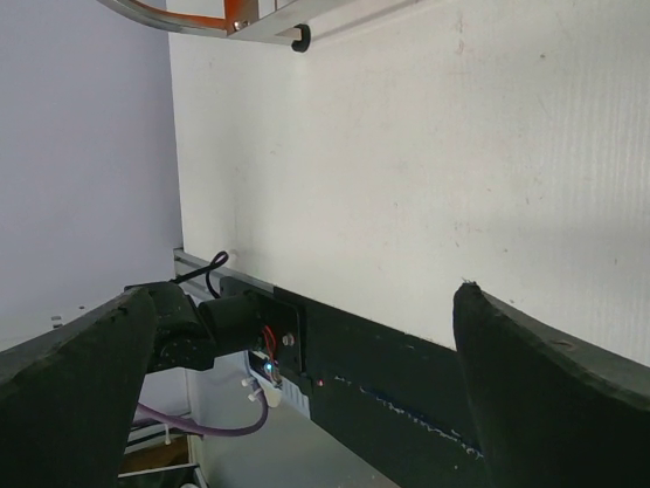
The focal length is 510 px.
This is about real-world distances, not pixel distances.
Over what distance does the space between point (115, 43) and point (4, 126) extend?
0.20 meters

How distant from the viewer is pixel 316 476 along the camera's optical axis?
0.50 meters

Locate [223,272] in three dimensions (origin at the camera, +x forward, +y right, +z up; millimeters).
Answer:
(645, -130, -36)

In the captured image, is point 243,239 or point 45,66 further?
point 45,66

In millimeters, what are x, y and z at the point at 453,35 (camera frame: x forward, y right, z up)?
(302, 77, 125)

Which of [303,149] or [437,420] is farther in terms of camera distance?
[303,149]

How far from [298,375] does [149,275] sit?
40.3 centimetres

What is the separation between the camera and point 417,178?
0.34m

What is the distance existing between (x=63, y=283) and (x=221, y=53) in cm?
41.9

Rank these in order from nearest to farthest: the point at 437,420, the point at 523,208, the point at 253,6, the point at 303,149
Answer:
the point at 523,208
the point at 437,420
the point at 253,6
the point at 303,149

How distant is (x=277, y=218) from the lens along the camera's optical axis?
0.51 meters

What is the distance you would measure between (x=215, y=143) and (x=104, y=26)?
292 mm

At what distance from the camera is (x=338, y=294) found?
0.43 metres

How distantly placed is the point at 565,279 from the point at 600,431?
0.664 feet

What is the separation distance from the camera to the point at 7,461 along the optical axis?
0.07 m

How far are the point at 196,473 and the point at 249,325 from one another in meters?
0.40

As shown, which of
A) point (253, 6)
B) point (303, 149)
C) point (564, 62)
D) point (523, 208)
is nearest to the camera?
point (564, 62)

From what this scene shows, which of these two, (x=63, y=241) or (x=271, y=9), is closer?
(x=271, y=9)

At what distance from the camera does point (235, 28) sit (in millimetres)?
385

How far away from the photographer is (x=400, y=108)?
0.35m

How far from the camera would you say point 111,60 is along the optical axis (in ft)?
2.42

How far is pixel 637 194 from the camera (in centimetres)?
22.8

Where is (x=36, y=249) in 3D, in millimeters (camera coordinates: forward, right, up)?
(711, -416, -8)
